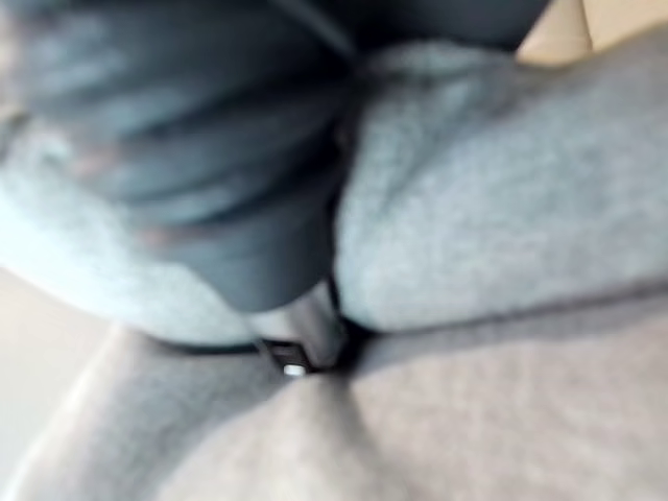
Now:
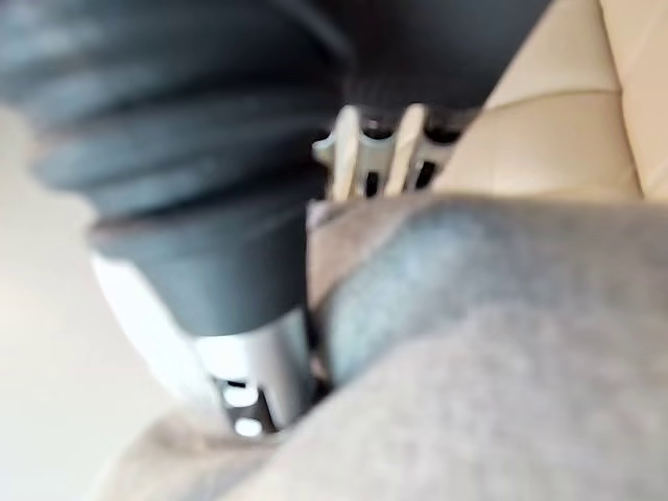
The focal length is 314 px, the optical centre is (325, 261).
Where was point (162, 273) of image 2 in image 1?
moved
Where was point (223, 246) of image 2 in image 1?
moved
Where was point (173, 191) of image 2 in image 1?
moved
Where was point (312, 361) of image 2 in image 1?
moved
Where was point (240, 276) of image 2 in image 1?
moved
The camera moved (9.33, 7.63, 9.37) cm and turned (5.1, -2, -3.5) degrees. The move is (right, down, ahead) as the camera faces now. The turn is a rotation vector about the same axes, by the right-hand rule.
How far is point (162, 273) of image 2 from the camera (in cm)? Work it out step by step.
Same point in image 1: it moved, so can't triangulate
Depth ≈ 5.3 cm
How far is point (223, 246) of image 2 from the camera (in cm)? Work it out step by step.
Same point in image 1: it moved, so can't triangulate
Depth ≈ 4.9 cm
